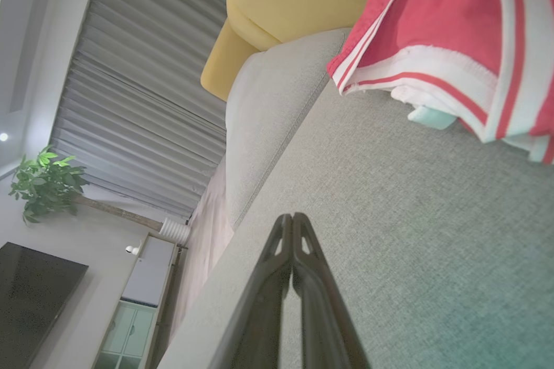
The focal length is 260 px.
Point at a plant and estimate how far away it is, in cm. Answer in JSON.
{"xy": [45, 183], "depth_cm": 261.6}
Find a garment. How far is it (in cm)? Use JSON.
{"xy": [457, 33], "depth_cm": 11.9}
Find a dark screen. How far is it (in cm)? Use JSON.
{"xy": [5, 300], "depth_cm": 187.3}
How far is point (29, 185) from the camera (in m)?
2.58
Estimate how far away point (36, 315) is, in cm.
191.0
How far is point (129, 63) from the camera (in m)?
2.98
